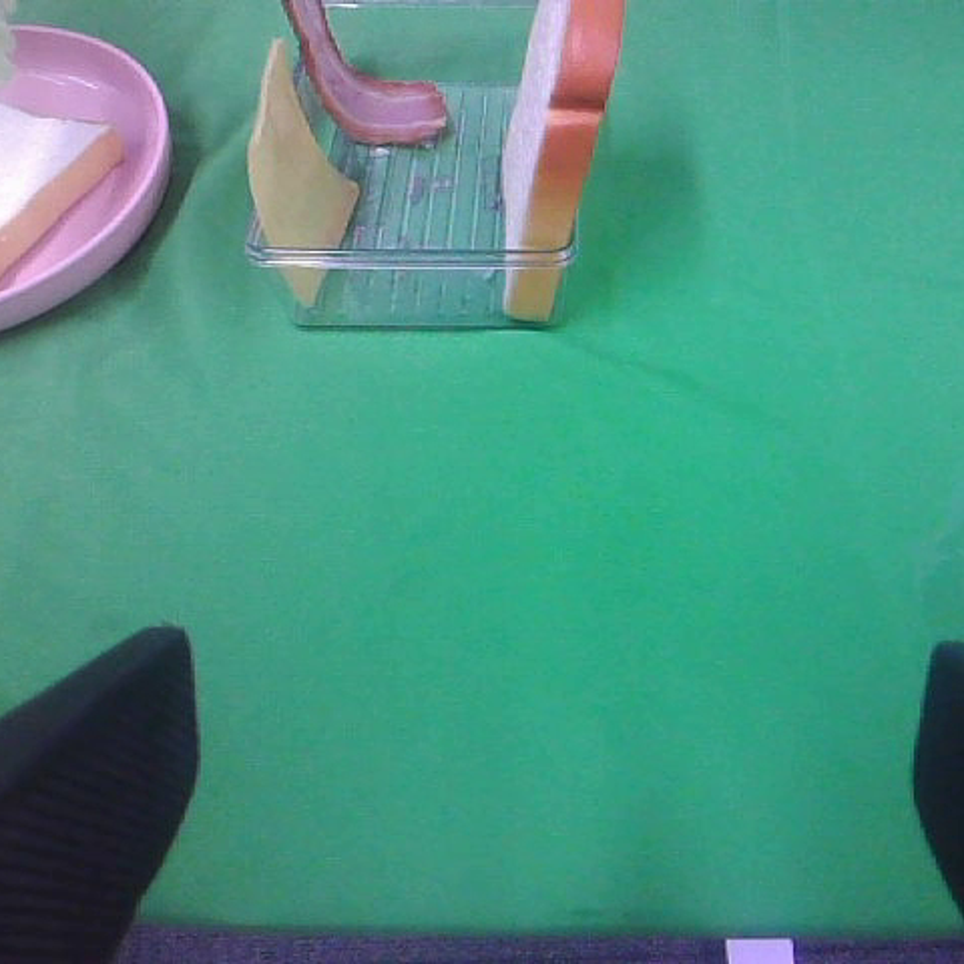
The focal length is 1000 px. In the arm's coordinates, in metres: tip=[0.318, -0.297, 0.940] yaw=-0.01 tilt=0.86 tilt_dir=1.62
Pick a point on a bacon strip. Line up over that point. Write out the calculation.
Bacon strip: at (376, 111)
Going straight down, the gripper lands at: (594, 880)
Error right in the picture ≈ -0.104 m
Error up in the picture ≈ 0.358 m
Picture right, in the arm's axes = (cos(yaw), sin(yaw)) = (cos(-0.01), sin(-0.01)) = (1.000, -0.010)
Picture up, in the arm's axes = (-sin(yaw), cos(yaw)) = (0.010, 1.000)
Move = error right · picture right + error up · picture up = -0.104 · (1.000, -0.010) + 0.358 · (0.010, 1.000) = (-0.100, 0.359) m
Goal = tip + move = (0.318, -0.297) + (-0.100, 0.359) = (0.218, 0.062) m
Length of the move = √((-0.100)² + 0.359²) = 0.373 m
Lined up already (within 0.02 m)? 0.373 ≥ 0.02, so no
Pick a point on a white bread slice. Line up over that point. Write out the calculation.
White bread slice: at (573, 51)
Going straight down, the gripper lands at: (594, 880)
Error right in the picture ≈ -0.002 m
Error up in the picture ≈ 0.251 m
Picture right, in the arm's axes = (cos(yaw), sin(yaw)) = (cos(-0.01), sin(-0.01)) = (1.000, -0.010)
Picture up, in the arm's axes = (-sin(yaw), cos(yaw)) = (0.010, 1.000)
Move = error right · picture right + error up · picture up = -0.002 · (1.000, -0.010) + 0.251 · (0.010, 1.000) = (0.001, 0.251) m
Goal = tip + move = (0.318, -0.297) + (0.001, 0.251) = (0.319, -0.046) m
Length of the move = √(0.001² + 0.251²) = 0.251 m
Lined up already (within 0.02 m)? 0.251 ≥ 0.02, so no
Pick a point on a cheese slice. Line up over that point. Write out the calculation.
Cheese slice: at (306, 201)
Going straight down, the gripper lands at: (594, 880)
Error right in the picture ≈ -0.120 m
Error up in the picture ≈ 0.270 m
Picture right, in the arm's axes = (cos(yaw), sin(yaw)) = (cos(-0.01), sin(-0.01)) = (1.000, -0.010)
Picture up, in the arm's axes = (-sin(yaw), cos(yaw)) = (0.010, 1.000)
Move = error right · picture right + error up · picture up = -0.120 · (1.000, -0.010) + 0.270 · (0.010, 1.000) = (-0.117, 0.271) m
Goal = tip + move = (0.318, -0.297) + (-0.117, 0.271) = (0.201, -0.026) m
Length of the move = √((-0.117)² + 0.271²) = 0.295 m
Lined up already (within 0.02 m)? 0.295 ≥ 0.02, so no
